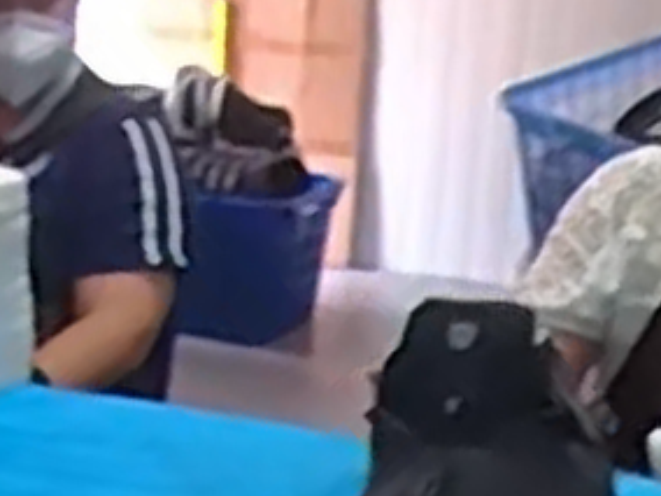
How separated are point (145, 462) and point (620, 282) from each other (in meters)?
0.506

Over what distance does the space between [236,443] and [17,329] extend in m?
0.257

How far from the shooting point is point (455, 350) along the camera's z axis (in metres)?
1.177

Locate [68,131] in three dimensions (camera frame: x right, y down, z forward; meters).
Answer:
(-0.372, -0.166, 2.395)

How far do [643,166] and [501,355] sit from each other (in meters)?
0.520

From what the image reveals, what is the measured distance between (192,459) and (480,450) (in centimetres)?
35.6

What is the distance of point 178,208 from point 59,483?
36.96 inches

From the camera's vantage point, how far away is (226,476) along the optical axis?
53.03 inches

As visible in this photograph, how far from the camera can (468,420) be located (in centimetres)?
114.0

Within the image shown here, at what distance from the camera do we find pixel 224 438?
143.9cm

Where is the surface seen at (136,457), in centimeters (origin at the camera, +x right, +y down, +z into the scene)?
(-16.0, 17.3, 139.3)

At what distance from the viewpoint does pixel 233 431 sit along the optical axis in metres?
1.460

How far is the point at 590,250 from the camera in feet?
5.343

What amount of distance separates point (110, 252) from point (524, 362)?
3.275 feet

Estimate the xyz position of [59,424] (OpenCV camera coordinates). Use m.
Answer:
(-0.236, 0.154, 1.461)

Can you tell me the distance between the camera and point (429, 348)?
1.191 m

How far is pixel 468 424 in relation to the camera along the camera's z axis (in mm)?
1134

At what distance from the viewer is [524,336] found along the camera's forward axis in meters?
1.169
